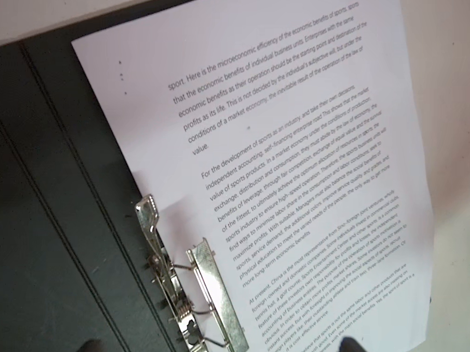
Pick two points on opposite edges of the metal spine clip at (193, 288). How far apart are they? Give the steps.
Physical size: about 3.2 cm
Edge pixels: (166, 301), (220, 276)
Apparent size = sqrt((220 - 166)^2 + (301 - 276)^2) = 60 px
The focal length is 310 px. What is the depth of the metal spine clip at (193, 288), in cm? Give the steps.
Depth = focal length * physical size / apparent size = 310 * 3.2 / 60 = 16.5 cm
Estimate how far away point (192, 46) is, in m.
0.154
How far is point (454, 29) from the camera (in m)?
0.268
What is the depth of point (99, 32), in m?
0.132
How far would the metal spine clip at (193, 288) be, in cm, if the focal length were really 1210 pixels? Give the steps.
Depth = focal length * physical size / apparent size = 1210 * 3.2 / 60 = 64.5 cm
